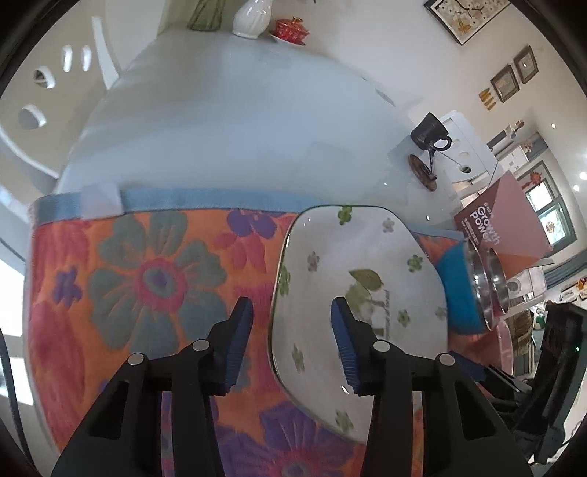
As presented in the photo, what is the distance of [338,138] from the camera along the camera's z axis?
29.6 centimetres

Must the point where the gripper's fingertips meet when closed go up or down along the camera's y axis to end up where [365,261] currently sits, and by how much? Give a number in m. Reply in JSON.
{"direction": "up", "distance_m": 0.021}

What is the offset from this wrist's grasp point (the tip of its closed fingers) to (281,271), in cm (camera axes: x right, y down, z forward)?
(-0.6, -1.8, 0.8)

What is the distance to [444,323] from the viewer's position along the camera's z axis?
17.6 centimetres

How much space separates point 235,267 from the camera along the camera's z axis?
0.483 feet

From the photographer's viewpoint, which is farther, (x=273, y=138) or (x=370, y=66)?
(x=370, y=66)

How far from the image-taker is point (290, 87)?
0.32 m

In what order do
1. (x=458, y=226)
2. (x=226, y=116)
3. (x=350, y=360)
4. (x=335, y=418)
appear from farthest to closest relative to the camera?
(x=458, y=226), (x=226, y=116), (x=335, y=418), (x=350, y=360)

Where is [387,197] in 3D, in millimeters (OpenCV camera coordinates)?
(131, -65, 283)

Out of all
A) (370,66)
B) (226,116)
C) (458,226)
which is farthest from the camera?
(370,66)

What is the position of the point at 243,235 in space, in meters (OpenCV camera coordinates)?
(-0.035, -0.007, 0.161)

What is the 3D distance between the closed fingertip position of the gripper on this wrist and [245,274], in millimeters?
38

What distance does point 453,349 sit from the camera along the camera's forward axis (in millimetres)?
216

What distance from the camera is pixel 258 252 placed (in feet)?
0.52

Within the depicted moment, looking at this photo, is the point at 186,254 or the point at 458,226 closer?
the point at 186,254

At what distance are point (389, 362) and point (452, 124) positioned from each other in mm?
1025

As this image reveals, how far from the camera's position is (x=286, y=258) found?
0.14 metres

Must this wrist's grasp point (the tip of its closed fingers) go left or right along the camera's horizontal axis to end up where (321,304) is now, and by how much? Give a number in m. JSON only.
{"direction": "right", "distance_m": 0.023}

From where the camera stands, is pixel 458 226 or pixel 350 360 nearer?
pixel 350 360

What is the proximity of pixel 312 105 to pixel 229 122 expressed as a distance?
168mm

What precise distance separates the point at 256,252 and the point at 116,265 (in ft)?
0.32

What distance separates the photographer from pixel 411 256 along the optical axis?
20.3cm

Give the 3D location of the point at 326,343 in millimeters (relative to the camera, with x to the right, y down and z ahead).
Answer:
(26, 71, 151)

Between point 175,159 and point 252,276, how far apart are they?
12.3 centimetres

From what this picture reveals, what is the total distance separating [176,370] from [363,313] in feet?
0.50

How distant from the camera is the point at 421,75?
0.62 metres

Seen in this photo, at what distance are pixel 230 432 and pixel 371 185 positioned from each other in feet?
0.99
